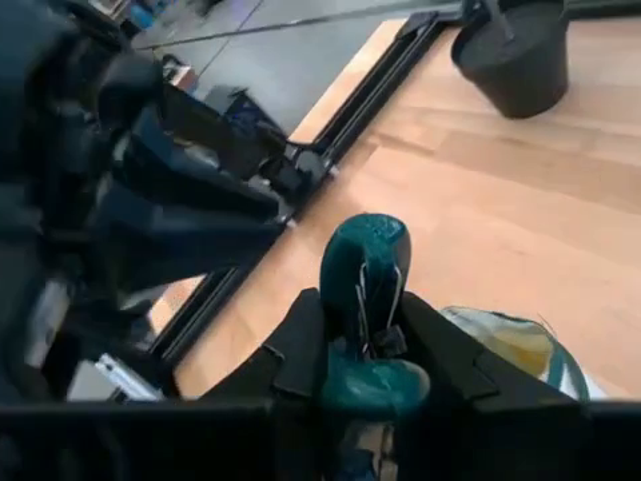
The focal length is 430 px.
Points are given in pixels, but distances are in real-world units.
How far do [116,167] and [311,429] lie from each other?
0.17 m

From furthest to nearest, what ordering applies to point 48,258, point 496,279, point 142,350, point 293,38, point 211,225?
1. point 293,38
2. point 142,350
3. point 496,279
4. point 211,225
5. point 48,258

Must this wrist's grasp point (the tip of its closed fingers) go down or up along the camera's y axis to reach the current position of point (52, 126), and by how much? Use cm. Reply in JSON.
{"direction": "up", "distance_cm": 6.4}

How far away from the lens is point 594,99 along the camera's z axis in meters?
0.46

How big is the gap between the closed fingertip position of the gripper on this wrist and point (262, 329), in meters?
0.51

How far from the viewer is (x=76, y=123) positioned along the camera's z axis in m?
0.19

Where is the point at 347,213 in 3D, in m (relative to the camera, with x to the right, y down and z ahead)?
(0.039, -0.039, 0.619)

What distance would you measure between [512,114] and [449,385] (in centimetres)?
51.6

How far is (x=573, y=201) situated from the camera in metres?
0.41

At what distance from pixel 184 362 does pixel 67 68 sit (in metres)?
0.57

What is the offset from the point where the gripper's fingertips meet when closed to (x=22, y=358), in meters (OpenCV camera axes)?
(-0.103, 0.018, 0.023)

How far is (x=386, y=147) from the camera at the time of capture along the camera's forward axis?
2.110 feet

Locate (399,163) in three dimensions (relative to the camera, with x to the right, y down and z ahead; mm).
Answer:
(111, -107, 605)

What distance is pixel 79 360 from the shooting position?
180 millimetres

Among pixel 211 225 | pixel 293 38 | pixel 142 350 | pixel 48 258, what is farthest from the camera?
pixel 293 38

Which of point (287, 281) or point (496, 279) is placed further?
point (287, 281)

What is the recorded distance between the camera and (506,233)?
1.451ft

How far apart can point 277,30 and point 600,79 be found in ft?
12.12

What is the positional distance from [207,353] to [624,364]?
51.9 centimetres

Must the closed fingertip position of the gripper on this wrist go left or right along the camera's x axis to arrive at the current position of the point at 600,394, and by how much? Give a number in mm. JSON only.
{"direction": "right", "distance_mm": 198}

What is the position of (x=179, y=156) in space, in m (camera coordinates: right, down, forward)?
(-0.068, -0.040, 0.209)

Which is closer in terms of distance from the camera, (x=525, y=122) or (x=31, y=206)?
(x=31, y=206)

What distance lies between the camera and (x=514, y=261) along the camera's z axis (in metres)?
0.42

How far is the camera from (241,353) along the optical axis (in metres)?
0.60

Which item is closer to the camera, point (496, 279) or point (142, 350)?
point (496, 279)

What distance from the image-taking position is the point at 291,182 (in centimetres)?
67.3

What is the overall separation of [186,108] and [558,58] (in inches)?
16.40
